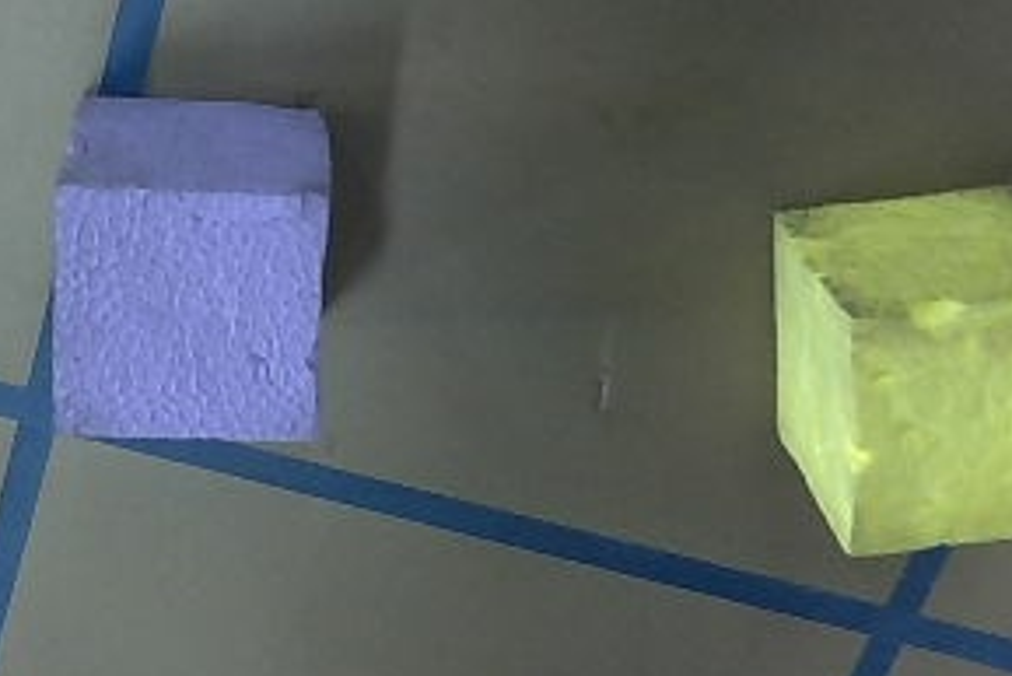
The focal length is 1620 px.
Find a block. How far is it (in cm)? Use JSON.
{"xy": [943, 320], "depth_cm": 34.8}
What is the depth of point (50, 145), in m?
0.395
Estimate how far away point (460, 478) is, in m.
0.428
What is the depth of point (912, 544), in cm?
36.6
